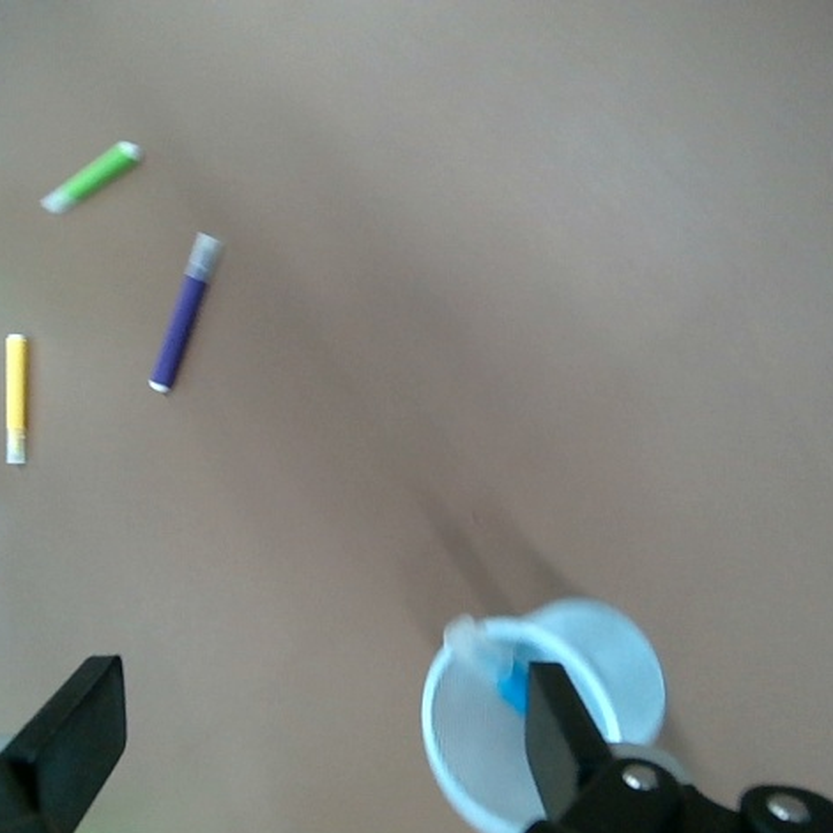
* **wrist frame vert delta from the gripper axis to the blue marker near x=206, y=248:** up: 15.7 centimetres
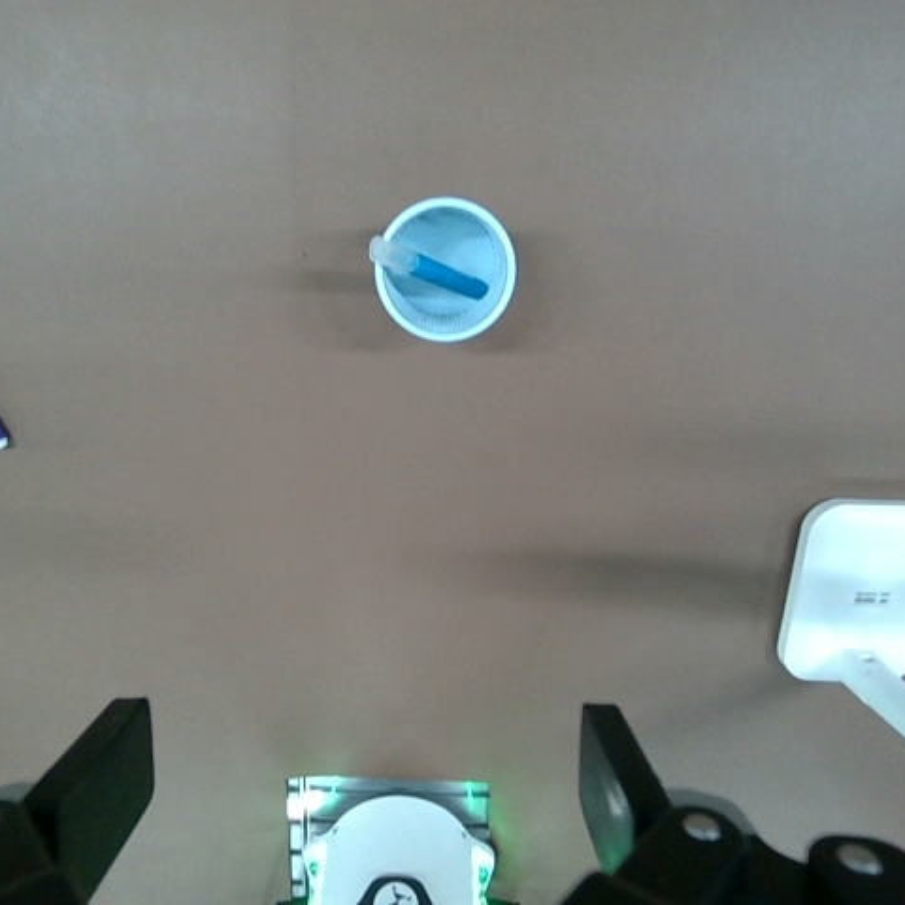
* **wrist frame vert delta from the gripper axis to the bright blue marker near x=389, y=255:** up: 15.1 centimetres
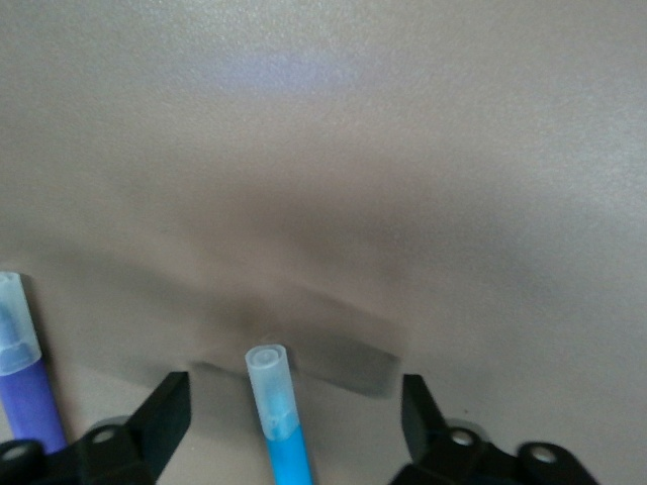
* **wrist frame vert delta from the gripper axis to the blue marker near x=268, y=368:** up: 1.4 centimetres
